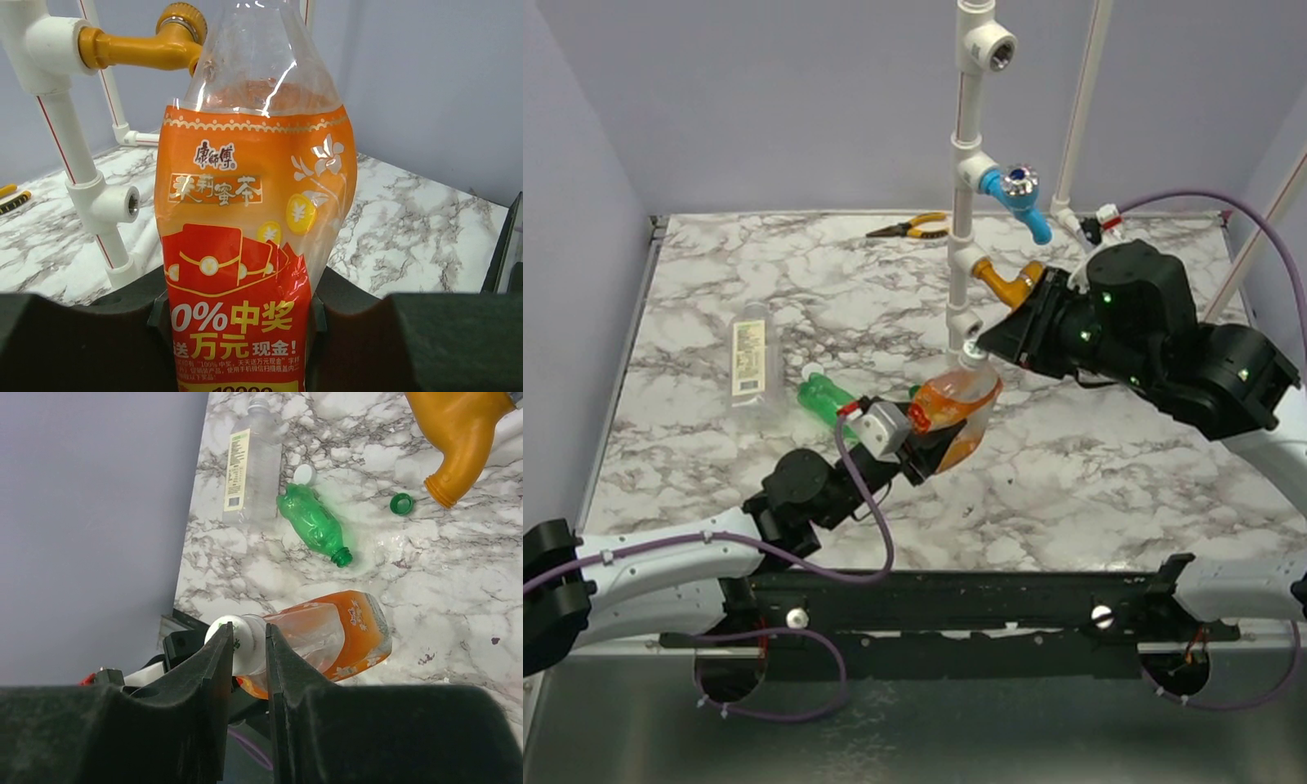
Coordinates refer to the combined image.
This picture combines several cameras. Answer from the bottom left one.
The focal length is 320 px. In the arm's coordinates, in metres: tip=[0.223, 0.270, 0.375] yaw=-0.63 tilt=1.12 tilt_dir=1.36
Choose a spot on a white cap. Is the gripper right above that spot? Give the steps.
White cap: pixel (246, 641)
Going straight down, the gripper lands at: (439, 623)
Error right in the picture ≈ -0.006 m
Error up in the picture ≈ -0.004 m
Picture right, in the arm's axes = (cos(yaw), sin(yaw)) = (cos(-0.63), sin(-0.63)) = (0.808, -0.589)
Picture up, in the arm's axes = (-sin(yaw), cos(yaw)) = (0.589, 0.808)
Move = error right * picture right + error up * picture up = -0.006 * (0.808, -0.589) + (-0.004) * (0.589, 0.808) = (-0.007, 0.000) m
Goal = tip + move = (0.223, 0.270) + (-0.007, 0.000) = (0.216, 0.270) m
Length of the move = sqrt((-0.007)^2 + 0.000^2) = 0.007 m
Lined up (within 0.02 m)? 0.007 < 0.02, so yes
